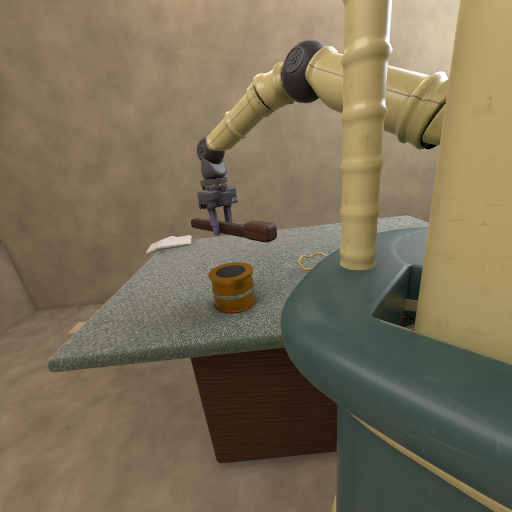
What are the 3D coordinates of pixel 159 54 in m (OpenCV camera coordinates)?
(-0.673, -1.404, 1.750)

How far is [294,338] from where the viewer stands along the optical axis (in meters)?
0.246

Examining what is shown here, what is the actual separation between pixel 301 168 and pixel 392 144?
2.425 ft

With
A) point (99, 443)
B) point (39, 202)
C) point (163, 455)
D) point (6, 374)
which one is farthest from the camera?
point (39, 202)

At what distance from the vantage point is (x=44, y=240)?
219.3cm

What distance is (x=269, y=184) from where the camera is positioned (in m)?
2.081

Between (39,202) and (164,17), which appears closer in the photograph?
(164,17)

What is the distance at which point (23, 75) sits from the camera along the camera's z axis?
1.770m

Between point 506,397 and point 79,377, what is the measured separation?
1.985 m

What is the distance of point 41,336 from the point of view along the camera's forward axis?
2016 mm

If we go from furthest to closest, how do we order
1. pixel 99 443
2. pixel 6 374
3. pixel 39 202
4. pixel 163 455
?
pixel 39 202, pixel 6 374, pixel 99 443, pixel 163 455

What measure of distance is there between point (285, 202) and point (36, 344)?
2.249 m

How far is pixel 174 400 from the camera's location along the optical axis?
4.339ft

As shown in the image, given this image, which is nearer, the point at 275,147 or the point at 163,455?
the point at 163,455

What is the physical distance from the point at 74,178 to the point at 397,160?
261.7cm

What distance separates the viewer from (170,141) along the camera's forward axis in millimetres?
1945

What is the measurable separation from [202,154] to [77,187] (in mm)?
1922

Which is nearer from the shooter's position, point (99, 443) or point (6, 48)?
point (99, 443)

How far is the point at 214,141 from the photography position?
640mm

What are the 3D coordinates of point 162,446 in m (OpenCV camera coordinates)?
(-0.413, 0.841, 1.108)

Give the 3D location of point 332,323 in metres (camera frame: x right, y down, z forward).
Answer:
(0.072, 0.064, 0.237)

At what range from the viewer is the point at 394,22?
1.724 meters

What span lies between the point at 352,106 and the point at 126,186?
216.9 cm
